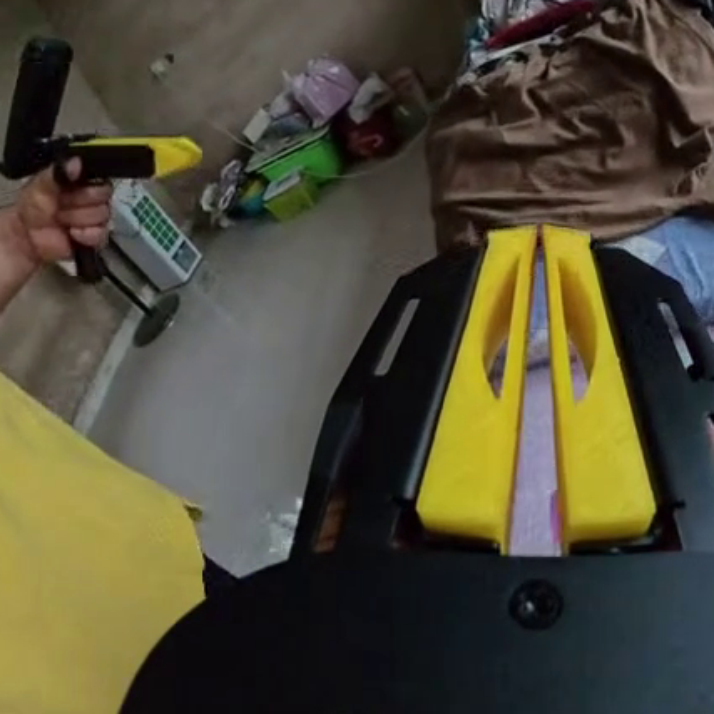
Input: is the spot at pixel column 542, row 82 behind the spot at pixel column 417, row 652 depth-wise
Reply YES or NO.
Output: YES
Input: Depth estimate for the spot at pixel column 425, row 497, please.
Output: 69mm
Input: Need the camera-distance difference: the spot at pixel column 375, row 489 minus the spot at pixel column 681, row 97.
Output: -430mm
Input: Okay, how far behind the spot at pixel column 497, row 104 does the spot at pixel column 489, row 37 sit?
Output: 575mm
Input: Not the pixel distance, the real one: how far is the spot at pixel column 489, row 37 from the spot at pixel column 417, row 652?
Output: 1750mm
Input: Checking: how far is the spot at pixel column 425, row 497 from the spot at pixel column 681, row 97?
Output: 745mm
